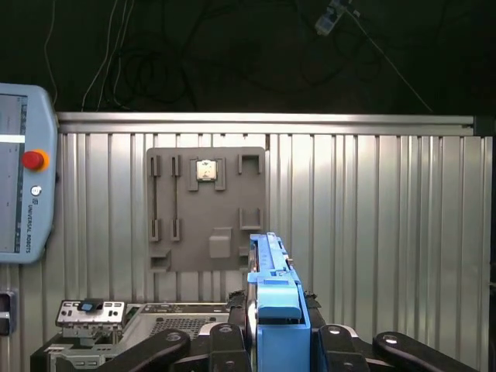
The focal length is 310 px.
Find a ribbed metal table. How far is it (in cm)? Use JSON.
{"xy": [372, 233], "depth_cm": 55.8}
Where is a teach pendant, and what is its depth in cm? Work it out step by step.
Pixel: (23, 194)
Edge pixels: (29, 85), (29, 263)
Size in the image = 263 − 85 = 178 px
Physical size ≈ 29.4 cm
Distance = focal length × physical size / size in the image = 310 × 29.4 / 178 = 51.2 cm
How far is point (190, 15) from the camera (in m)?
1.350
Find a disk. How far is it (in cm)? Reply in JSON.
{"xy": [271, 271], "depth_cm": 15.6}
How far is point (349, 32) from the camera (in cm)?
137.7
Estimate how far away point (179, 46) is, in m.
1.357
